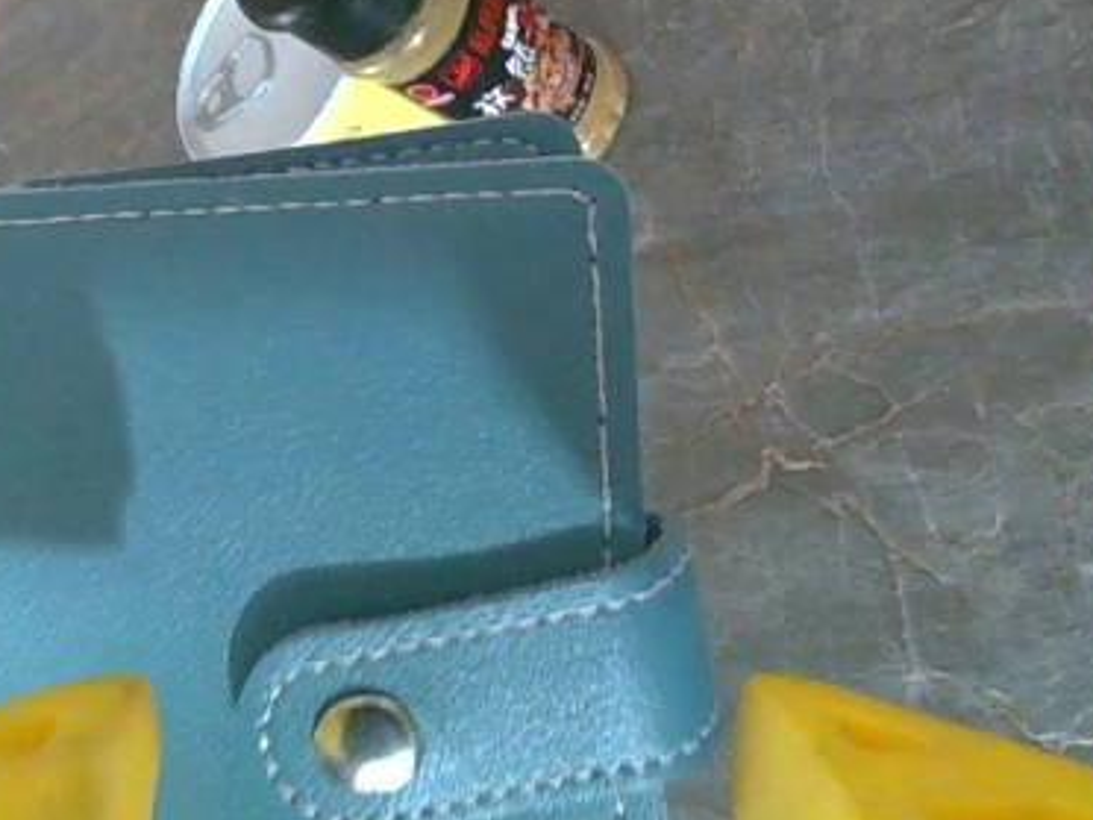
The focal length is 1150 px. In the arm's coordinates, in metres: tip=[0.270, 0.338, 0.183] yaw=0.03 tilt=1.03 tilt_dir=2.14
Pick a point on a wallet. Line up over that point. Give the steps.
Wallet: at (265, 439)
Going straight down, the gripper lands at: (534, 731)
Offset right in the image ≈ -0.015 m
Offset up in the image ≈ 0.025 m
Image right, in the arm's axes = (cos(yaw), sin(yaw)) = (cos(0.03), sin(0.03)) = (1.000, 0.030)
Image up, in the arm's axes = (-sin(yaw), cos(yaw)) = (-0.030, 1.000)
Move = offset right × image right + offset up × image up = -0.015 × (1.000, 0.030) + 0.025 × (-0.030, 1.000) = (-0.016, 0.025) m
Target = tip + move = (0.270, 0.338) + (-0.016, 0.025) = (0.254, 0.363) m
Distance to move = √((-0.016)² + 0.025²) = 0.030 m
Already lined up (within 0.02 m)? 0.030 ≥ 0.02, so no
